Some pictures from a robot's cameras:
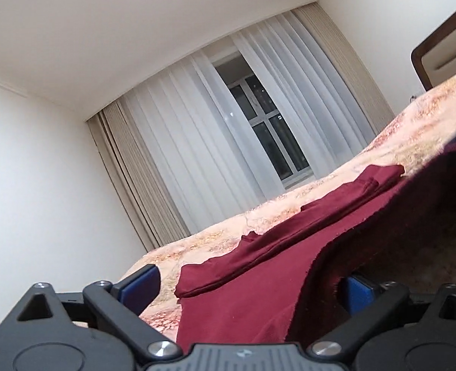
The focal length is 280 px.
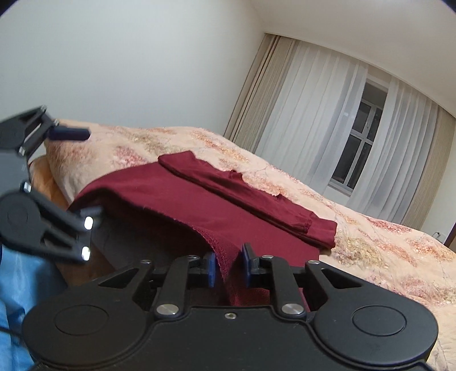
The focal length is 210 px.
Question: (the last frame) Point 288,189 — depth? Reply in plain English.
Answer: 2.5 feet or so.

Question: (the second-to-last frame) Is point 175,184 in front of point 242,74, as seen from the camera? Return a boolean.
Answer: true

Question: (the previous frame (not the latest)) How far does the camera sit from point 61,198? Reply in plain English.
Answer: Approximately 6.5 feet.

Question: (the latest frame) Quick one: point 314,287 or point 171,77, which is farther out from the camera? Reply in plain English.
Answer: Point 171,77 is deeper.

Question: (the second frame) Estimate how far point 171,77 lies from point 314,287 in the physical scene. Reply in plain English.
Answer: About 6.9 feet apart.

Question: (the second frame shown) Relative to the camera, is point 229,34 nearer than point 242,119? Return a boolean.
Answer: true

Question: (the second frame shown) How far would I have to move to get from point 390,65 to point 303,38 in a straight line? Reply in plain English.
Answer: Around 4.3 feet.

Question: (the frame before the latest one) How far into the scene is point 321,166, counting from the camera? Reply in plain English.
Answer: It's about 9.4 feet away.

